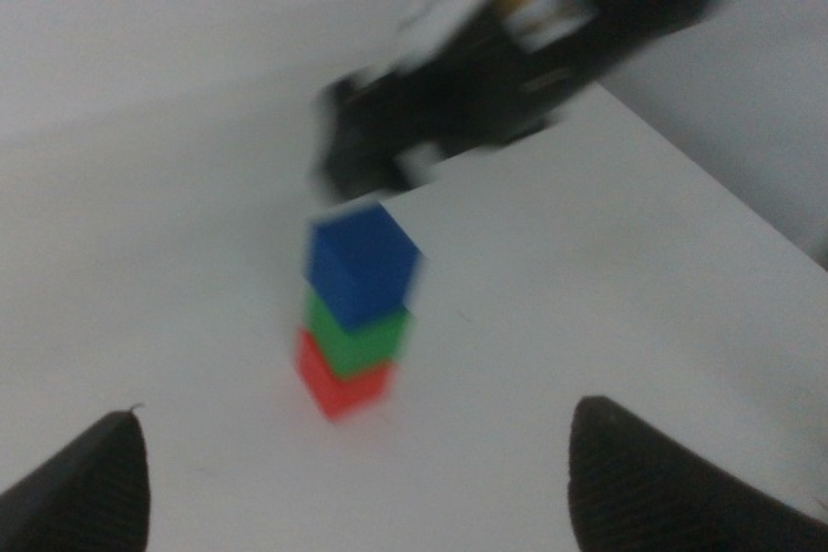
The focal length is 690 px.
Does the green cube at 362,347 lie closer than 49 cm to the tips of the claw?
Yes.
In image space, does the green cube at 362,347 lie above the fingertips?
Yes.
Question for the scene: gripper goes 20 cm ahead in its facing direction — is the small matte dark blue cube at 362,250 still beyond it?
Yes.
